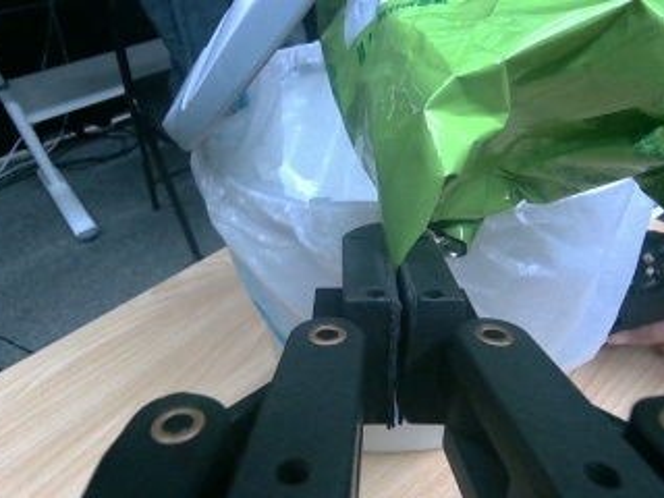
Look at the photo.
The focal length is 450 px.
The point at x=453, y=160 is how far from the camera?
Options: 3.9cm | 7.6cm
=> 7.6cm
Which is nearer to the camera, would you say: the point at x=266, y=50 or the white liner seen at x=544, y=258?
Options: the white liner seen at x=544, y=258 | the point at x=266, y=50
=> the point at x=266, y=50
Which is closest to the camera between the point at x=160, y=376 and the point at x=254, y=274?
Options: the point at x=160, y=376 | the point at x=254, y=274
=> the point at x=254, y=274
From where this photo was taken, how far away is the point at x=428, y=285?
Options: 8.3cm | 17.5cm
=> 8.3cm
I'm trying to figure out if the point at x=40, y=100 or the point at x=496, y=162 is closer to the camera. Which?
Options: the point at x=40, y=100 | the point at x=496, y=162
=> the point at x=496, y=162
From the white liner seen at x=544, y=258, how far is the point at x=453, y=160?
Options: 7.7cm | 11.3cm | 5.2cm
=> 11.3cm
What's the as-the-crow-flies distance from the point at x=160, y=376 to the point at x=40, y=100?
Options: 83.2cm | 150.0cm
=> 150.0cm
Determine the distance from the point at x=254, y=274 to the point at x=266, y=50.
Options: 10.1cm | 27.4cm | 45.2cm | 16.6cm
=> 10.1cm
